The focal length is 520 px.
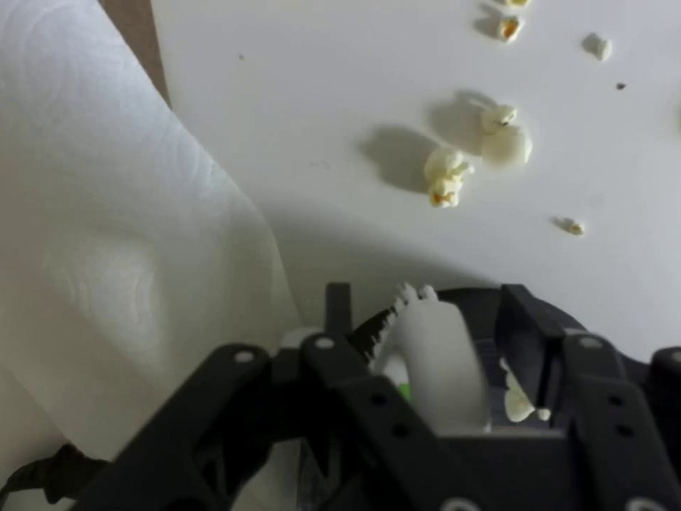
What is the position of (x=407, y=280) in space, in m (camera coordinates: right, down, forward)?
(0.029, 0.011, 0.227)

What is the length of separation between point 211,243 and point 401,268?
81mm

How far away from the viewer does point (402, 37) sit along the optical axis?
0.198 metres

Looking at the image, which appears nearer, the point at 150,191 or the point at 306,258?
the point at 150,191

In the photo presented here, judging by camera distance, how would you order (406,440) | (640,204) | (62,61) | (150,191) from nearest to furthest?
(406,440) < (62,61) < (150,191) < (640,204)

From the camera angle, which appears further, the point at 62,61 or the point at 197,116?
the point at 197,116

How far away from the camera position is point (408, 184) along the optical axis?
0.704ft

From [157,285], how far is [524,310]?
13.3 cm

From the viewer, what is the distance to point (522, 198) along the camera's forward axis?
217mm

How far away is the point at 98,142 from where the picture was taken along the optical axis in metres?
0.177

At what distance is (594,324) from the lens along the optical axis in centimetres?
23.6

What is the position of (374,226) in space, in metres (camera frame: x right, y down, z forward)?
(0.014, -0.012, 0.219)

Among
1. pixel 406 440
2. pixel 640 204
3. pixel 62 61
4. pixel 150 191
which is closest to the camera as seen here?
pixel 406 440

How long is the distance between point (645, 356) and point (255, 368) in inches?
8.13

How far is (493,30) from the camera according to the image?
0.198 metres

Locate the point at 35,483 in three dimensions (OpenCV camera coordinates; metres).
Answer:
(-0.140, 0.105, 0.235)

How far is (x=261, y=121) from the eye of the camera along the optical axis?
205 mm

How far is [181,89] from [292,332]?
0.107m

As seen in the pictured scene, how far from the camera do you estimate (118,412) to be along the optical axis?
227mm

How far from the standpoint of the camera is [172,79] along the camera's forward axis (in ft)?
0.649

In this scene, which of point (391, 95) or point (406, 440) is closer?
point (406, 440)

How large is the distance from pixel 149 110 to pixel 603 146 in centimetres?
17.7

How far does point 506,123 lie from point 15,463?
0.272 meters
